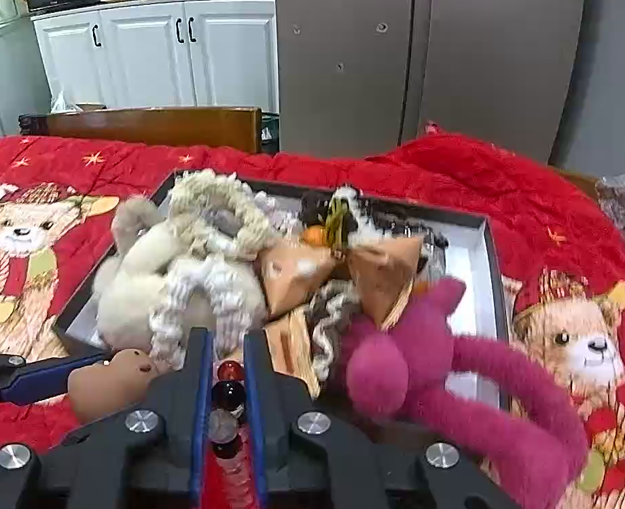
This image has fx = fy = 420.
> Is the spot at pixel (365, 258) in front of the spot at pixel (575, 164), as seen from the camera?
yes
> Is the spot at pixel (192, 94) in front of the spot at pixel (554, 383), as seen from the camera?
no
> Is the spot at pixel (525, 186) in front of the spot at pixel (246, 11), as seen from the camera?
yes
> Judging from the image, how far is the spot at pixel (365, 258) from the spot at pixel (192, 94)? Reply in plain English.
That's roughly 67.6in.
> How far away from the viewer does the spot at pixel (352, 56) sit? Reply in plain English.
Approximately 43.0in.
